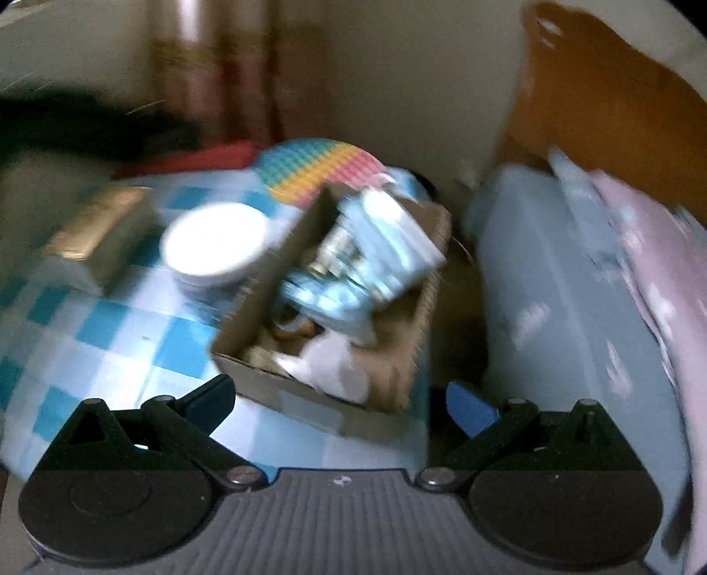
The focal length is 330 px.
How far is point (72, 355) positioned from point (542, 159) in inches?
47.56

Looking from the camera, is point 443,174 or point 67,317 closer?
point 67,317

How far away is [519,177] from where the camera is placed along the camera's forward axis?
0.820m

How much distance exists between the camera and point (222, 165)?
18.44 inches

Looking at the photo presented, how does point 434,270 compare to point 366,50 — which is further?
point 366,50

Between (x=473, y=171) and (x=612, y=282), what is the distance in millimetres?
715

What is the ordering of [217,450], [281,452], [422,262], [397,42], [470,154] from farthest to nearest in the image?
[470,154] → [397,42] → [422,262] → [281,452] → [217,450]

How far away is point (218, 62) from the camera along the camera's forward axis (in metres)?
0.465

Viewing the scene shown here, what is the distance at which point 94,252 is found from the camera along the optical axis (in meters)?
0.269

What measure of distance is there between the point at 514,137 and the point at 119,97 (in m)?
1.047

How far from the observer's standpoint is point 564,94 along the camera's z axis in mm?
682

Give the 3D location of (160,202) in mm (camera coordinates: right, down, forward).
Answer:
(-268, -148, 413)

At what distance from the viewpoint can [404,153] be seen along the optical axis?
44.64 inches

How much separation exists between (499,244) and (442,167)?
1.494 ft

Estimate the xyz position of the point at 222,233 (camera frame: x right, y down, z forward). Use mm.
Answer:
(-105, -62, 270)

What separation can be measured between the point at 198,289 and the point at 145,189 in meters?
0.189

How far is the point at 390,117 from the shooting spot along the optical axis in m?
1.029

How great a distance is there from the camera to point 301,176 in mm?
454

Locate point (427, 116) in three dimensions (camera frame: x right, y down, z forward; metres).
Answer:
(0.297, -0.660, 1.004)

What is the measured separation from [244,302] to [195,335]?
85 mm

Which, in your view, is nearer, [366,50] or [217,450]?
[217,450]

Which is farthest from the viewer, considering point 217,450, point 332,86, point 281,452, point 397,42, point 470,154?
point 470,154

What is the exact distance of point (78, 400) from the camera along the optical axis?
0.222m
